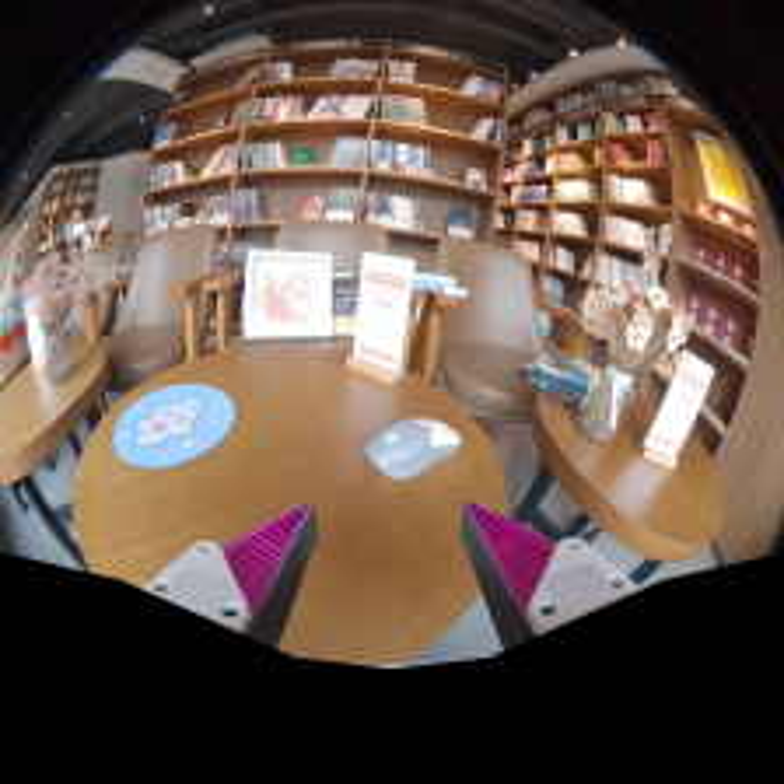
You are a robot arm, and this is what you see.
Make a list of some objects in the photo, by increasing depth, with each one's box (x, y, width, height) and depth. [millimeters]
1. round blue mouse pad: [112, 385, 122, 84], 342 mm
2. computer mouse: [364, 420, 98, 60], 345 mm
3. glass vase: [578, 354, 62, 90], 438 mm
4. white sign stand: [346, 252, 70, 133], 487 mm
5. brown leather chair: [102, 224, 115, 164], 822 mm
6. white framed picture: [245, 248, 87, 92], 905 mm
7. brown leather chair: [206, 220, 182, 134], 1036 mm
8. brown leather chair: [434, 238, 105, 182], 1148 mm
9. book: [290, 147, 25, 21], 1562 mm
10. book: [466, 164, 20, 25], 1622 mm
11. book: [326, 189, 34, 31], 1642 mm
12. book: [301, 192, 25, 28], 1811 mm
13. book: [448, 206, 28, 32], 1856 mm

